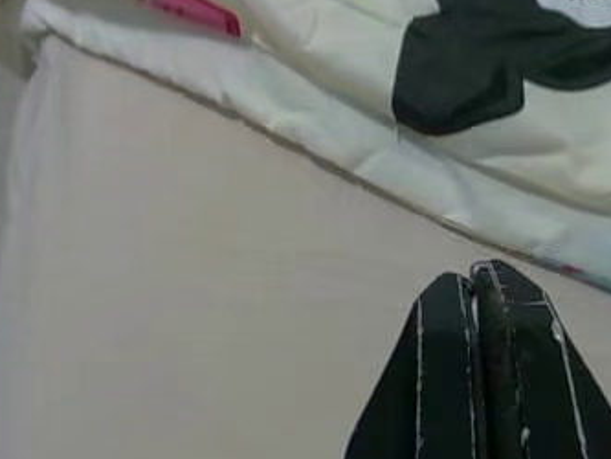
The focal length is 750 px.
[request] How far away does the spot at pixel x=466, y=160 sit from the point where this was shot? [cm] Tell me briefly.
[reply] Somewhere near 37.5 centimeters.
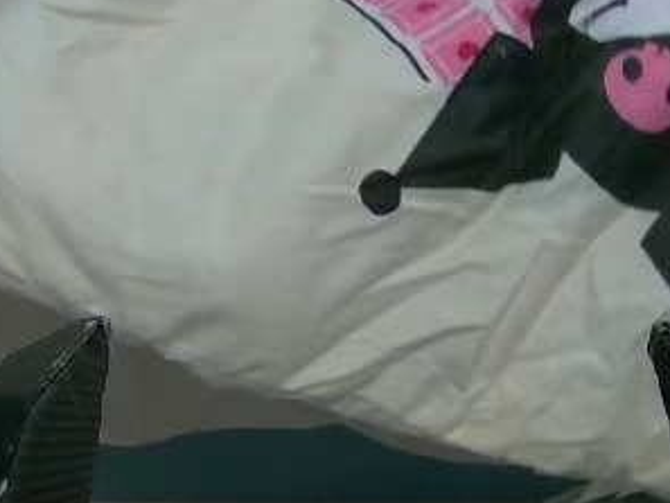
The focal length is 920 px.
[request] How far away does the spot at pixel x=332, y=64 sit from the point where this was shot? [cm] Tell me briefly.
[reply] Somewhere near 41.6 centimeters.
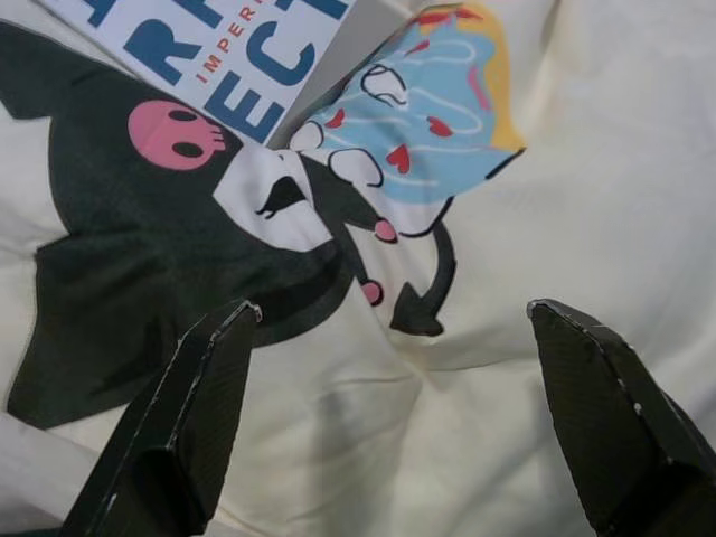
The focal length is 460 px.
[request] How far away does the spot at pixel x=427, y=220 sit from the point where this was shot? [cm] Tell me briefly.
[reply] Somewhere near 21.1 centimeters.
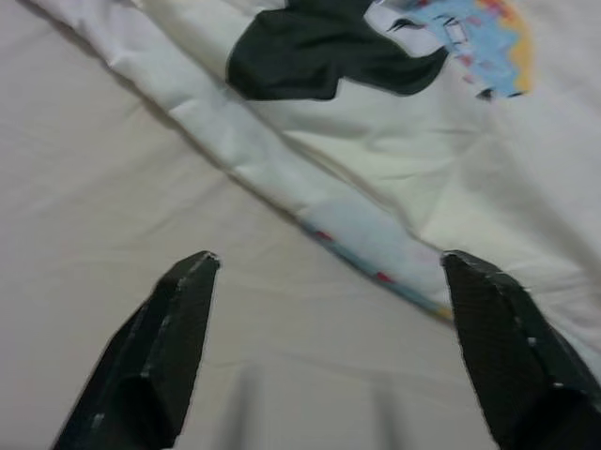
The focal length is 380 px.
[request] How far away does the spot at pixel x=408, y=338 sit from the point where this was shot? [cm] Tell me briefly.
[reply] Somewhere near 24.2 centimeters.
